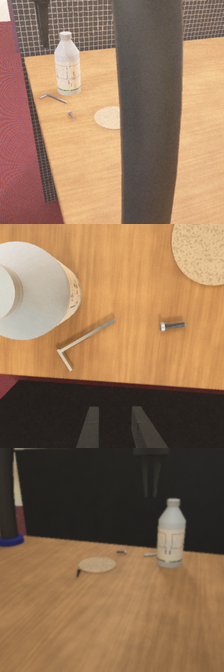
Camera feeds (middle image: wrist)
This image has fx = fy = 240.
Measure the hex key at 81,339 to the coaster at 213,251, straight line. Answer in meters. 0.180 m
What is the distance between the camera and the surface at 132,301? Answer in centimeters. 28.6 cm
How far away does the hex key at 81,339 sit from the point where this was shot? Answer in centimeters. 28.5 cm
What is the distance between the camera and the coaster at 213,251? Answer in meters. 0.276 m
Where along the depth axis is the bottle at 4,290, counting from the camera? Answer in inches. 4.6 in
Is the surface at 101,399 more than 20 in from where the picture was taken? yep
